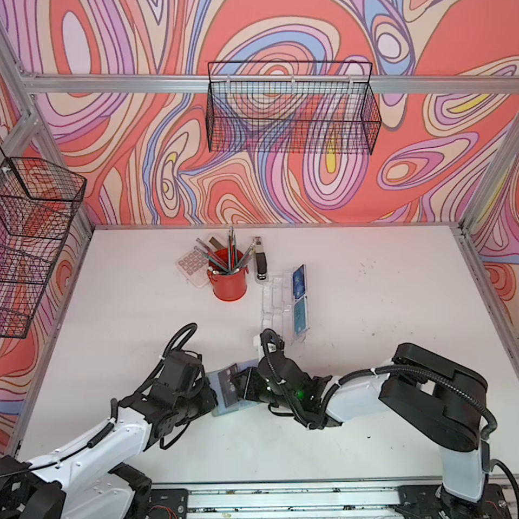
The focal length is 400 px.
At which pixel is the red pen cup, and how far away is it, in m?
(228, 270), 1.042 m
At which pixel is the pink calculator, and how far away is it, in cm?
(194, 263), 112.4 cm
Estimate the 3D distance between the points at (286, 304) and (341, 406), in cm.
35.5
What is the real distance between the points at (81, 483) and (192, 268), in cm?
67.8
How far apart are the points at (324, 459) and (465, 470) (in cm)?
29.9
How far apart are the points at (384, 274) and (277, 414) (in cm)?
53.9
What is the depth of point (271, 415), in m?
0.789
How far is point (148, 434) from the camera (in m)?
0.597
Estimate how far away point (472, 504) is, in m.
0.628
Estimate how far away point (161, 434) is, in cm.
62.8
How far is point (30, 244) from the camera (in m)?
0.954
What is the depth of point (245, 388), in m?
0.792
